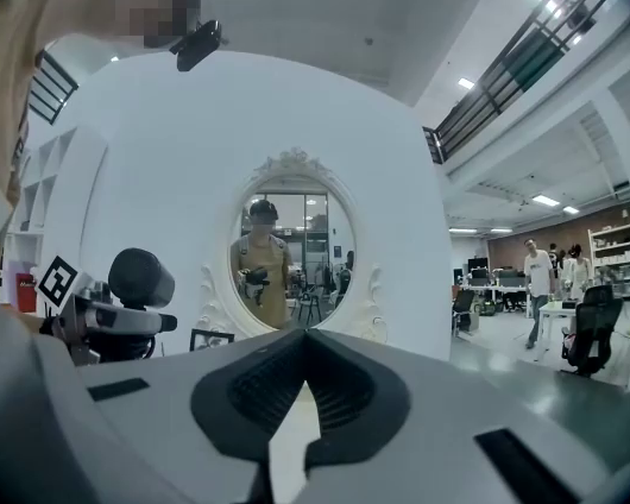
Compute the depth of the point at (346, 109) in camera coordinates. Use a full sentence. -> Measured from the camera, the point at (346, 109) is 0.712 metres away.
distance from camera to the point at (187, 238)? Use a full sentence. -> The range from the camera to the point at (187, 238) is 0.559 metres.
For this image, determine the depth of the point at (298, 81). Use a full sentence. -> The camera is separated from the point at (298, 81) by 0.711 metres.
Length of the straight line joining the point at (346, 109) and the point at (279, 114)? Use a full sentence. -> Going straight from the point at (346, 109) to the point at (279, 114) covers 0.323 metres.
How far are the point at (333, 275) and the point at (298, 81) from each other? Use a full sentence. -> The point at (298, 81) lies at a distance from the point at (333, 275) of about 0.993 metres.
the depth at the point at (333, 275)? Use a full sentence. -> The point at (333, 275) has a depth from the camera of 0.653 metres.
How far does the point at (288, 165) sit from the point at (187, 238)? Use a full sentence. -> The actual distance between the point at (187, 238) and the point at (288, 165) is close to 0.456 metres.
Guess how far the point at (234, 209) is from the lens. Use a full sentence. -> The camera sees the point at (234, 209) at a depth of 0.594 metres.
